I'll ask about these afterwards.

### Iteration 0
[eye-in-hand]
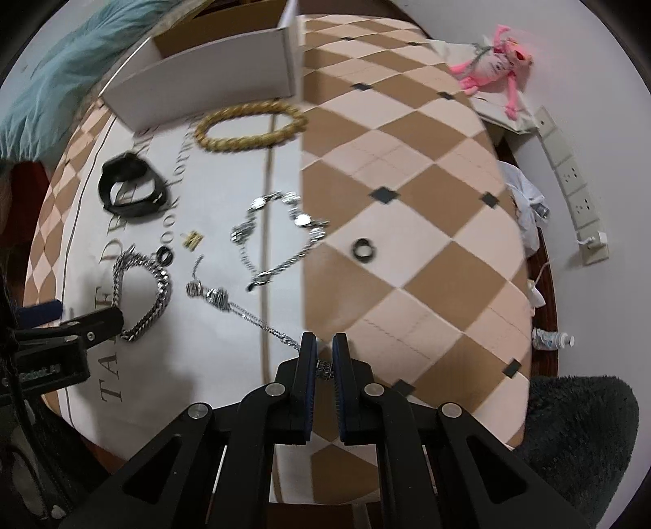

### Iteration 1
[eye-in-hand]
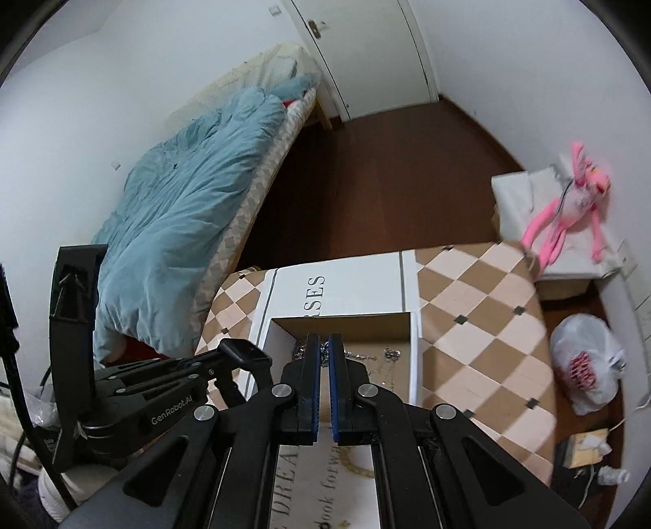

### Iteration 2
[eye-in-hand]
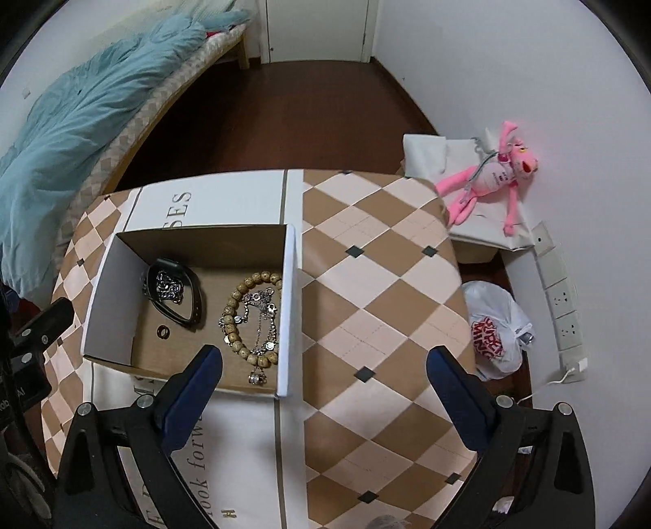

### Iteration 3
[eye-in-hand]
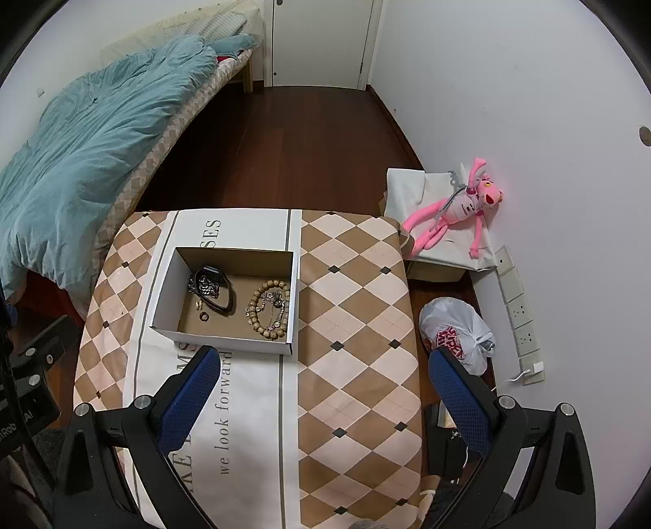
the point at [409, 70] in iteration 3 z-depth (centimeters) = 106.6
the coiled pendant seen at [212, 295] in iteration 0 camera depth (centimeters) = 14.5
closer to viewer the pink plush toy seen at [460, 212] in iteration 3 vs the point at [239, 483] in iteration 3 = point at [239, 483] in iteration 3
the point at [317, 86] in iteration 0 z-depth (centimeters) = 17.9
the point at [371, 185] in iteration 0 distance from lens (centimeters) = 15.6
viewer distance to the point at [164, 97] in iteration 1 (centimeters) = 163.9
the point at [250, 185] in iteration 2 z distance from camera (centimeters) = 29.2
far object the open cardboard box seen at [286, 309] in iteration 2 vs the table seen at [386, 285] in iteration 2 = table
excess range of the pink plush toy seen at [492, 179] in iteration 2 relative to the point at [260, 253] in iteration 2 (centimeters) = 34.0
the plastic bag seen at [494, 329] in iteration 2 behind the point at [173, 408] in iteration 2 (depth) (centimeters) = 42.6
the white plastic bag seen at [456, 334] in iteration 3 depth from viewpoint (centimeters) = 64.9
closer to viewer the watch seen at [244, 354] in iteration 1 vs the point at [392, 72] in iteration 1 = watch seen at [244, 354] in iteration 1
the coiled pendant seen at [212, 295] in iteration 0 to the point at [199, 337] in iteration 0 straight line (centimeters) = 2.8
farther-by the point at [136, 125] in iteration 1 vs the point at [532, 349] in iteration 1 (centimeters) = 141.6
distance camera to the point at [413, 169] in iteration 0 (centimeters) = 15.8
